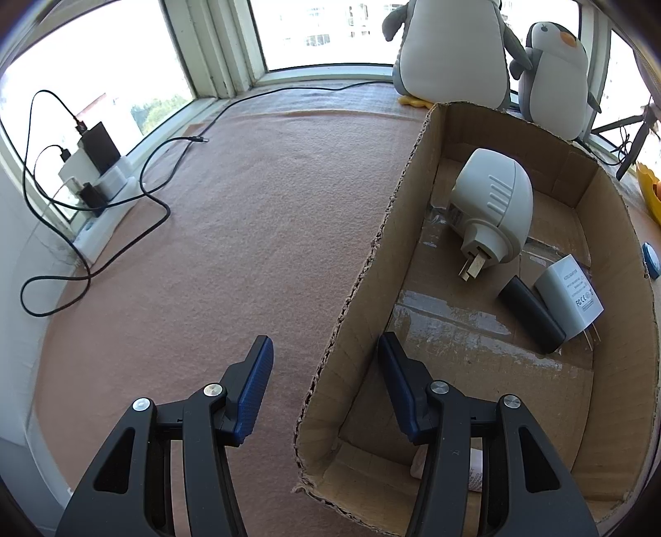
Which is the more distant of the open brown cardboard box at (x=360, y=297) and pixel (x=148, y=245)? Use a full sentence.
In this photo, of the open brown cardboard box at (x=360, y=297) and pixel (x=148, y=245), the more distant one is pixel (x=148, y=245).
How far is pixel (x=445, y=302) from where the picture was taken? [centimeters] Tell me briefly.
Pixel (x=445, y=302) is at a depth of 13.3 cm.
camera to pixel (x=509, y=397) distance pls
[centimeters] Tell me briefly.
Pixel (x=509, y=397) sits 6.3 cm from the camera.
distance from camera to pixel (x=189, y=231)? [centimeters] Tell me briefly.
Pixel (x=189, y=231) has a depth from the camera of 19.8 cm.
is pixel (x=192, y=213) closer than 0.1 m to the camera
no
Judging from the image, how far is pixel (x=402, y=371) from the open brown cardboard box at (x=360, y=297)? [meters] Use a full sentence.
The actual distance between pixel (x=402, y=371) and the open brown cardboard box at (x=360, y=297) is close to 0.033 m.
